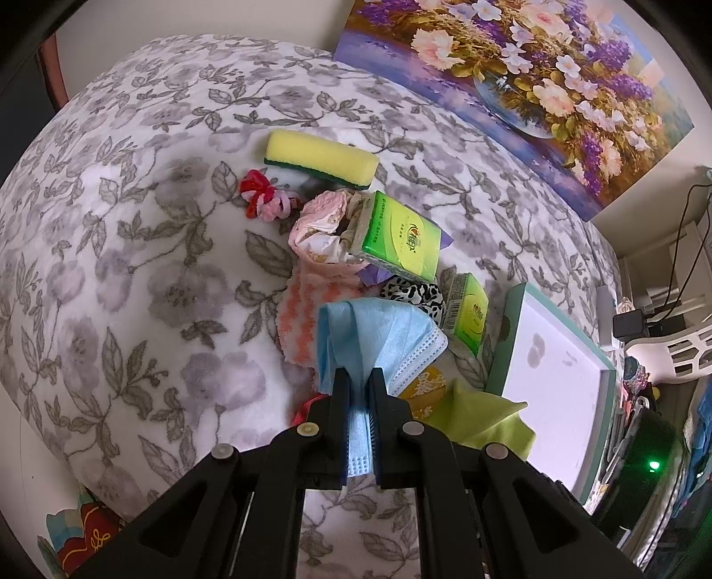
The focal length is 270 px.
ok so the blue face mask @ (378, 339) and the spot at (233, 264), which one is further away from the camera in this shot
Tell me briefly. Answer: Probably the spot at (233, 264).
What's the z-distance of the spot at (201, 430) from the camera? Tell me briefly. Answer: Close to 16.7 centimeters.
How far are the spot at (201, 430) and the blue face mask @ (378, 339) from each other? Tell me briefly. Answer: 15.4 centimeters or so.
Estimate how far from the lens the spot at (211, 106) is. Tell me briefly. Answer: Its depth is about 23.8 centimeters.
How far back from the lens is the spot at (549, 366)? Tell me briefly. Answer: Roughly 26.9 centimeters from the viewpoint.
Quick one: depth of the spot at (300, 392)? Tell me briefly. Answer: 19.5 centimeters from the camera.
Distance of the spot at (490, 224) from the lens? Tell me briefly. Answer: The camera is 29.6 centimeters from the spot at (490, 224).
Can you tell how far the spot at (214, 130) is from the camera? Tell me briefly. Answer: Its depth is about 23.0 centimeters.
